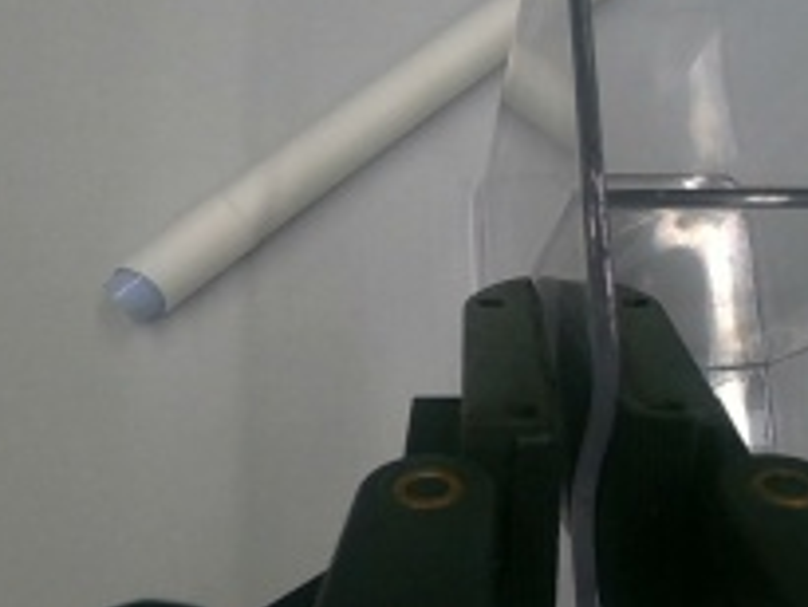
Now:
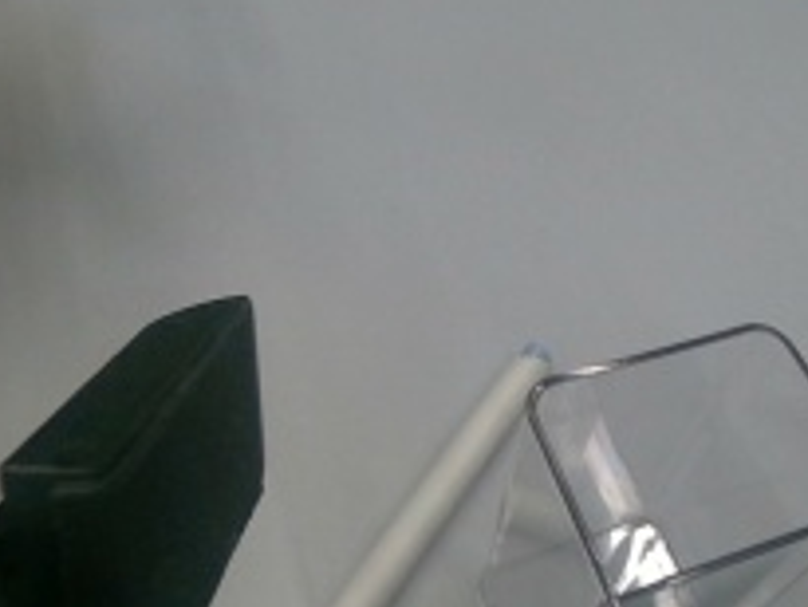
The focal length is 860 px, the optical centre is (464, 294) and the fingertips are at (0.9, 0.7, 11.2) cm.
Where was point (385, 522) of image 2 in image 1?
[377, 80]
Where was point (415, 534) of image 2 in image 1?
[409, 99]
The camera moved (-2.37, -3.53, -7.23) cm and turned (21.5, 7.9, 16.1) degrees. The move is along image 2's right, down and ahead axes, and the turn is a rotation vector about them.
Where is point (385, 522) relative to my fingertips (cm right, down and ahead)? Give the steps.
Same point in image 1: (377, 80)
Lens distortion: small
Without the rotation = (377, 80) rotated by (-21.5, -7.9, -16.1) degrees = (246, 453)
Parallax in x = 246 − 385 = -139 px
Pixels from centre = 246 − 464 = -218 px
Depth = (focal length × move right − pixels from centre × move ahead) / parallax = (860 × (-2.37) − (-218) × (-7.23)) / (-139) = (-2038.2 − 1576.14) / (-139) = -3614.34 / (-139) = 26.0 cm
Right of the camera = (x − centre x) × depth / focal length = (385 − 464) × 26.0 / 860 = -2.4 cm
Down from the camera = (y − centre y) × depth / focal length = (522 − 294) × 26.0 / 860 = 6.9 cm
From the fingertips = (right, down, depth) − fingertips = (-2.4, 6.9, 26.0) − (0.9, 0.7, 11.2) = (-3.3, 6.2, 14.8) cm
Between the fingers? no
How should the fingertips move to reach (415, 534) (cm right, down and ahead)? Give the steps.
Same point in image 1: (409, 99)
Lens distortion: small
Without the rotation = (409, 99) rotated by (-21.5, -7.9, -16.1) degrees = (282, 462)
Parallax in x = 282 − 415 = -133 px
Pixels from centre = 282 − 464 = -182 px
Depth = (focal length × move right − pixels from centre × move ahead) / parallax = (860 × (-2.37) − (-182) × (-7.23)) / (-133) = (-2038.2 − 1315.86) / (-133) = -3354.06 / (-133) = 25.2 cm
Right of the camera = (x − centre x) × depth / focal length = (415 − 464) × 25.2 / 860 = -1.4 cm
Down from the camera = (y − centre y) × depth / focal length = (534 − 294) × 25.2 / 860 = 7.0 cm
From the fingertips = (right, down, depth) − fingertips = (-1.4, 7.0, 25.2) − (0.9, 0.7, 11.2) = (-2.3, 6.3, 14.0) cm
Between the fingers? no
